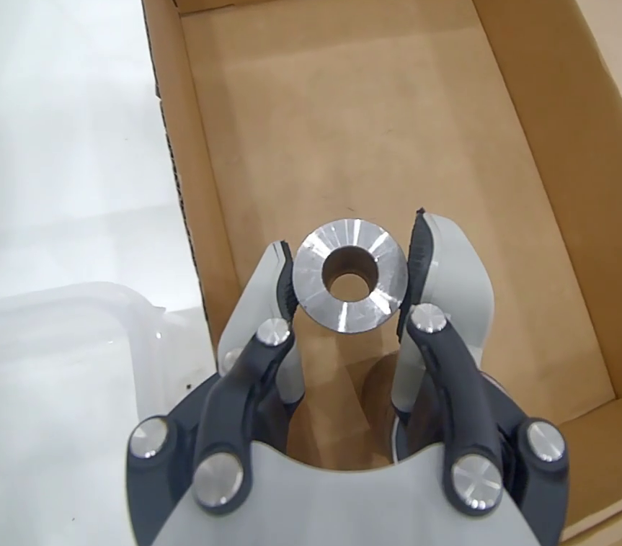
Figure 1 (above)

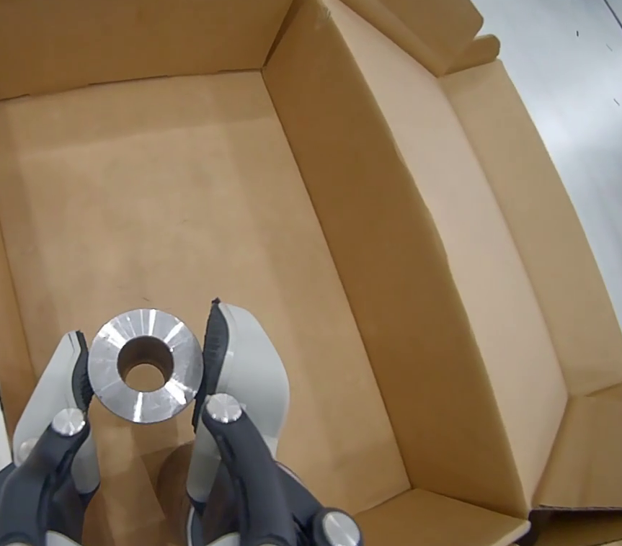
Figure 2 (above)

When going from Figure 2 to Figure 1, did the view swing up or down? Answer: down
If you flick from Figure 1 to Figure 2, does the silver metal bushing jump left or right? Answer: left
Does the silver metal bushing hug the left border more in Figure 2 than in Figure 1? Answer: yes
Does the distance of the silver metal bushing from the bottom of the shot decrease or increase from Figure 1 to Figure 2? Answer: decrease
